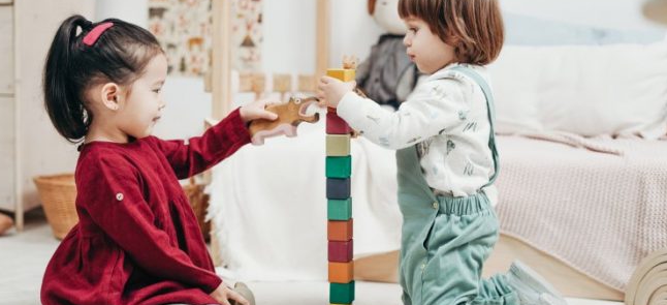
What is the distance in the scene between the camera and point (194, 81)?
280 centimetres

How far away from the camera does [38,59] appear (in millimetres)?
2537

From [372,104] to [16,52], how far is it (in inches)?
61.0

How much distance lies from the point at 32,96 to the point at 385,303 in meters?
1.49

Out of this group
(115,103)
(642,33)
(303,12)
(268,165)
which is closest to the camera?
(115,103)

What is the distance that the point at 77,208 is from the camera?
1284 mm

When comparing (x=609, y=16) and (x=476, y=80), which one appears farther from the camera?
(x=609, y=16)

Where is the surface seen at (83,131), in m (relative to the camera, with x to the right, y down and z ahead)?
(-0.43, -0.04, 1.32)

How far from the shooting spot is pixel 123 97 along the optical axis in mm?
1286

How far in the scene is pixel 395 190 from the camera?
5.96ft

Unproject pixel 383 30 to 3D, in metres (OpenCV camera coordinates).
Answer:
(0.17, -0.42, 2.63)

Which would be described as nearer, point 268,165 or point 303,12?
point 268,165

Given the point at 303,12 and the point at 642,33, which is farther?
the point at 303,12

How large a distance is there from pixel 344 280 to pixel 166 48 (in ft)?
5.53

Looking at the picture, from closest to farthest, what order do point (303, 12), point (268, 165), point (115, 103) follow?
1. point (115, 103)
2. point (268, 165)
3. point (303, 12)

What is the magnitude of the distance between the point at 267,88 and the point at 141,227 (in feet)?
3.96

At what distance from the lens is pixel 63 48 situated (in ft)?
4.14

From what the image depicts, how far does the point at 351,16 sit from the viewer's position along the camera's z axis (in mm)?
2682

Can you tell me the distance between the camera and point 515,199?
1721 mm

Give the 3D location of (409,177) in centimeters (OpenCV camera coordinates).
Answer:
(14, 5, 143)

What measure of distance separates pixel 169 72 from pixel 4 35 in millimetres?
594

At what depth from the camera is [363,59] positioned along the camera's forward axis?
8.74 ft

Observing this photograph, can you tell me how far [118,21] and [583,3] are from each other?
1.63 metres
